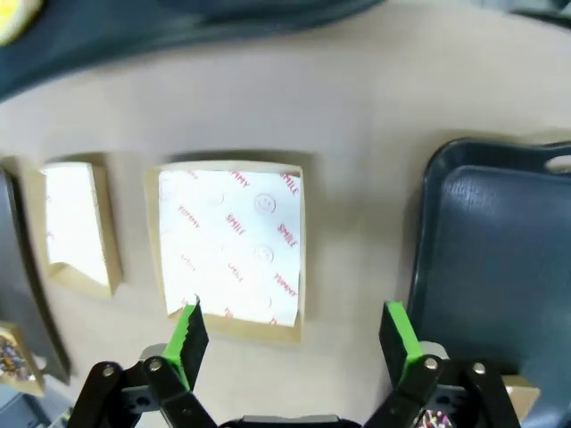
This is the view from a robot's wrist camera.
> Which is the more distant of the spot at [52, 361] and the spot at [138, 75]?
The spot at [52, 361]
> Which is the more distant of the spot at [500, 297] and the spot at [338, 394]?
The spot at [338, 394]
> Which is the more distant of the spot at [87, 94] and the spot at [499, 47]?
The spot at [87, 94]
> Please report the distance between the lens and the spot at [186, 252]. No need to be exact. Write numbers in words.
Twenty-eight centimetres
